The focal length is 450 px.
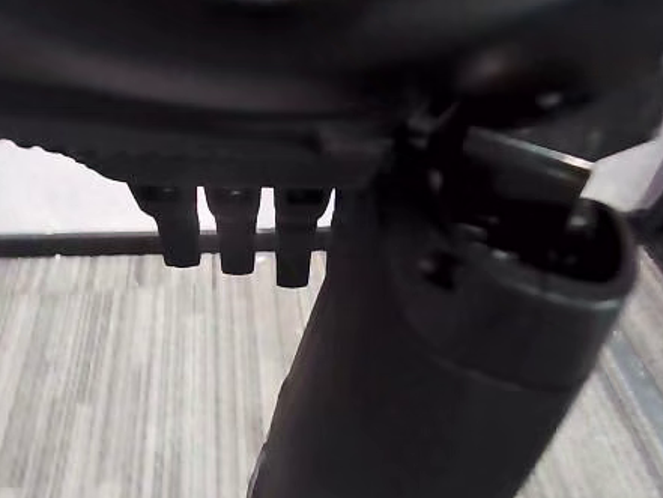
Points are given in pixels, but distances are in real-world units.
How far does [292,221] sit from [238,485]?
550 millimetres

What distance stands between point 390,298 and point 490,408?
21 mm

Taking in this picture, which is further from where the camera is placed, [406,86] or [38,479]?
[38,479]

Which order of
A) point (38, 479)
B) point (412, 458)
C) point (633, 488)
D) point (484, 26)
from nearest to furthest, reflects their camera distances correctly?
point (484, 26)
point (412, 458)
point (38, 479)
point (633, 488)

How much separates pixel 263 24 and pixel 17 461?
679 millimetres

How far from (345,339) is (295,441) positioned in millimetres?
30

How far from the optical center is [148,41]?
0.05 m

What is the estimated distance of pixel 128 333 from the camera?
66.7cm

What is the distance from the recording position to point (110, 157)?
6.6cm

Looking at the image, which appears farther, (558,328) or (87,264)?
(87,264)

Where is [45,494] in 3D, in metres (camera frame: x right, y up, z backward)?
(-0.348, -0.299, -0.503)

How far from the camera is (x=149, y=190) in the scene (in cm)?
9.8

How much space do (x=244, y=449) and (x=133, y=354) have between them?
22.2cm

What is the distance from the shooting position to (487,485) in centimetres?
7.2

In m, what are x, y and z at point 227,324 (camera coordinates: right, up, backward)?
(-0.166, -0.121, -0.705)

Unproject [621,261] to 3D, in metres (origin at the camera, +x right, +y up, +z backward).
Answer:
(0.037, -0.002, -0.060)

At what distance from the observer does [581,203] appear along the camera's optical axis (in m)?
0.06

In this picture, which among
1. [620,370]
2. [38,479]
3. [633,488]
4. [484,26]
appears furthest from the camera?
[620,370]

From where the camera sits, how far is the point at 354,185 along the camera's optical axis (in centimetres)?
6.9

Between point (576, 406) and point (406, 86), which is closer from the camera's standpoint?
point (406, 86)

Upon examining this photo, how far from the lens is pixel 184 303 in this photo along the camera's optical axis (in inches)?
28.28

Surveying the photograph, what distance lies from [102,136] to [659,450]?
0.87 m

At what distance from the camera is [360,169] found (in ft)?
0.21
